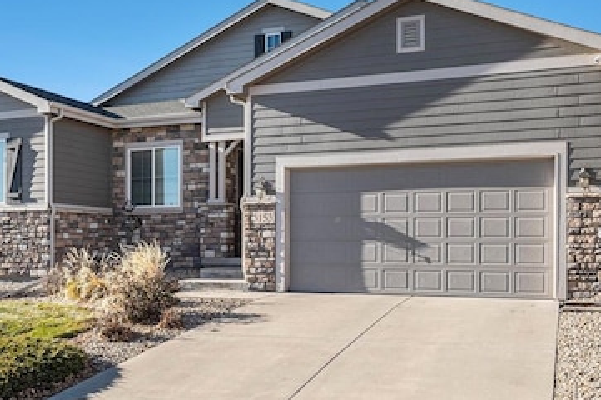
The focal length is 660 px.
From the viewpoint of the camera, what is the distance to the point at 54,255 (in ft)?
50.3

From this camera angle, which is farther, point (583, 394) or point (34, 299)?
point (34, 299)

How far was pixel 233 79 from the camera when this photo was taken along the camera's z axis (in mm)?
12906

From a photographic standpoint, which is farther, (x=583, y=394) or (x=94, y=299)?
(x=94, y=299)

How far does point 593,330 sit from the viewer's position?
8.64m

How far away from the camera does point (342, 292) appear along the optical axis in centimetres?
1229

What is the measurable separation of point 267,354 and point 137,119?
10.8 metres

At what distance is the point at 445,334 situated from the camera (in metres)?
8.67

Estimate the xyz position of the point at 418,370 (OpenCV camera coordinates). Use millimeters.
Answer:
(1263, 1832, 7105)

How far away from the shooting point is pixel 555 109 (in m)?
11.3

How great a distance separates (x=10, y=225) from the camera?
15673 millimetres

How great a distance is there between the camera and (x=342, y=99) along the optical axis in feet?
41.0

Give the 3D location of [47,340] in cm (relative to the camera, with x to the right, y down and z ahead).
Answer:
(-313, 174, 797)

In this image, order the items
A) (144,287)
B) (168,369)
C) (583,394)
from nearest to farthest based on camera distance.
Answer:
1. (583,394)
2. (168,369)
3. (144,287)

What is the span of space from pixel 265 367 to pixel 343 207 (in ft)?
18.1

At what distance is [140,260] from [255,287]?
3.19 meters

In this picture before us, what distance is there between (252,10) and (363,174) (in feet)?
26.0

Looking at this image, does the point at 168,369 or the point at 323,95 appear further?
the point at 323,95

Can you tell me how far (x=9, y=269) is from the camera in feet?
51.3

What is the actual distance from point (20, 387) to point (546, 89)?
364 inches

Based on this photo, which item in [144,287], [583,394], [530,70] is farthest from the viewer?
[530,70]

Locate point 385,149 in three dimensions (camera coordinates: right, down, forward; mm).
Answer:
(1523, -912, 12090)

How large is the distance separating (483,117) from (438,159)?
1.02 m
